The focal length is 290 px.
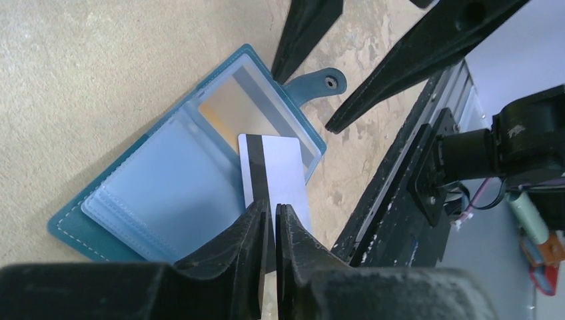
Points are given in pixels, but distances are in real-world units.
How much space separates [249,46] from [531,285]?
0.828 m

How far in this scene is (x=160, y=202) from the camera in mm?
139

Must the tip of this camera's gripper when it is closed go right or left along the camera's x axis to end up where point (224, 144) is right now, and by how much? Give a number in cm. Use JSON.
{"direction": "left", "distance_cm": 2.9}

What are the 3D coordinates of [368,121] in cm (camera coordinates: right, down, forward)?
(8.7, -4.3, 30.4)

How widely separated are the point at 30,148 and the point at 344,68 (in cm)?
25.3

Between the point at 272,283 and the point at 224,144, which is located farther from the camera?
the point at 272,283

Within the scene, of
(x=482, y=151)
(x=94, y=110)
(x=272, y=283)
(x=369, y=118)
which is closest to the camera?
(x=94, y=110)

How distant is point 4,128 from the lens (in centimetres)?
11.5

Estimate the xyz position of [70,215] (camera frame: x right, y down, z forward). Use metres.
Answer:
(-0.089, 0.022, 0.117)

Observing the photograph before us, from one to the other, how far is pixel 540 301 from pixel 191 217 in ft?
2.863

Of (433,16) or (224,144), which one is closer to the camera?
(433,16)

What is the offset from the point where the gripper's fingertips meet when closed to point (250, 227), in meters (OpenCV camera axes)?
(-0.005, -0.001, -0.045)

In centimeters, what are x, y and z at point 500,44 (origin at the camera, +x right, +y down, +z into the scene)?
(39.8, -21.8, 52.9)

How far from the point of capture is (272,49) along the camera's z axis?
223mm

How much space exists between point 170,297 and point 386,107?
1.101 ft

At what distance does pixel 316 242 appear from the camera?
92 mm

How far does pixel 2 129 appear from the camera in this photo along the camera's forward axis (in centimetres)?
11.4

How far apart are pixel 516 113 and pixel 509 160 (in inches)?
2.04

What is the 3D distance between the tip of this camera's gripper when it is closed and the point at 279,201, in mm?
40

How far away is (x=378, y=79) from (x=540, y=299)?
853 millimetres

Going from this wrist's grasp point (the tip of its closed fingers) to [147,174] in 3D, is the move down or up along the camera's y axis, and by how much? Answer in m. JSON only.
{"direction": "up", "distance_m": 0.018}

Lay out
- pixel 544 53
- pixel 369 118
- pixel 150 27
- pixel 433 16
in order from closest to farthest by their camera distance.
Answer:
pixel 433 16, pixel 150 27, pixel 369 118, pixel 544 53

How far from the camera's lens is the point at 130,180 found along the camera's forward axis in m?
0.131

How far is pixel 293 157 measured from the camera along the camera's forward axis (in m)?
0.204

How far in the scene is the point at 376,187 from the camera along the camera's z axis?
0.981ft

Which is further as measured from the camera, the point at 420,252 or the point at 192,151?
the point at 420,252

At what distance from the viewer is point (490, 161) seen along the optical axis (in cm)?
33.4
